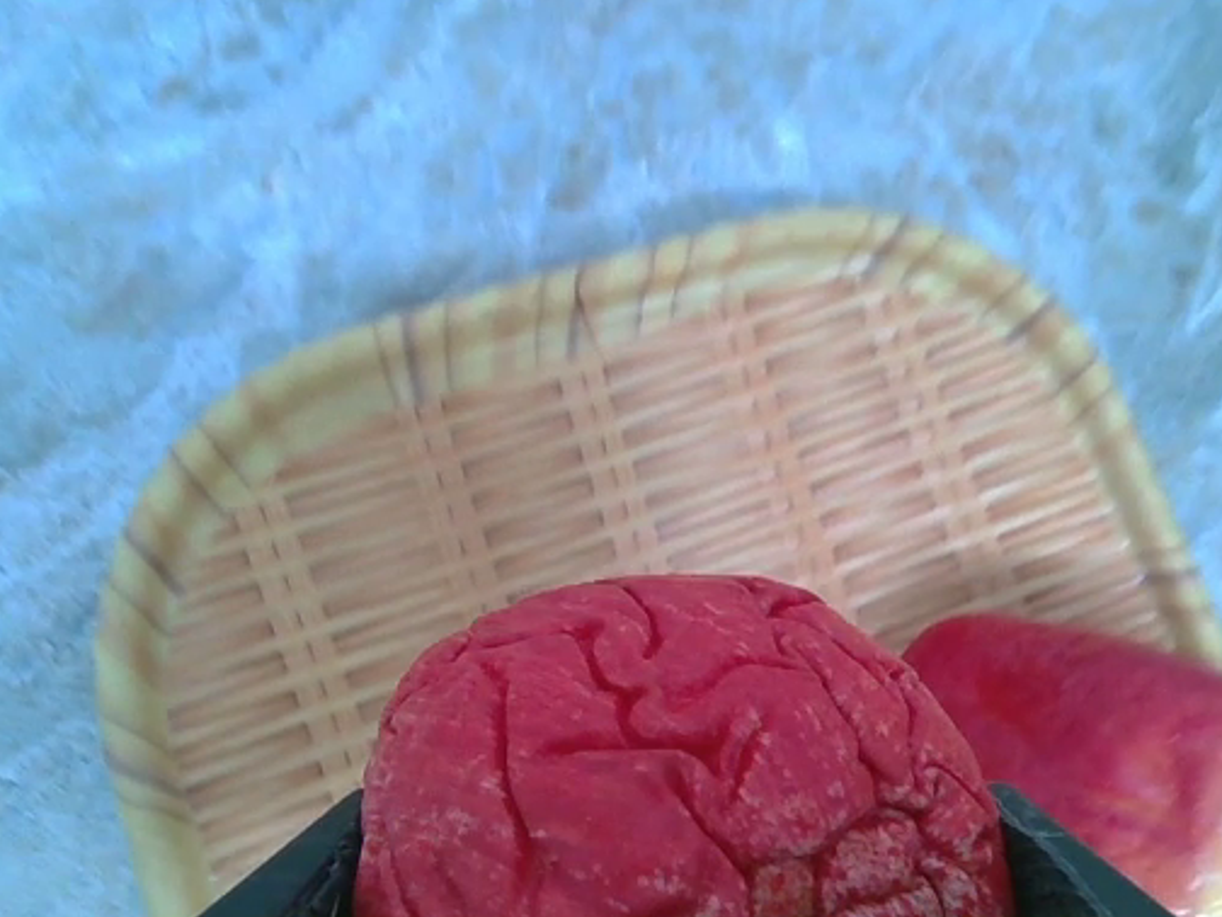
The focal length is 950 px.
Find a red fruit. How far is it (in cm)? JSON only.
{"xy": [684, 833], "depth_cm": 7.2}
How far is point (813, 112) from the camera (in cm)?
22.2
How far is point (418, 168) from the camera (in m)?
0.209
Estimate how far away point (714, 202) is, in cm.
21.5
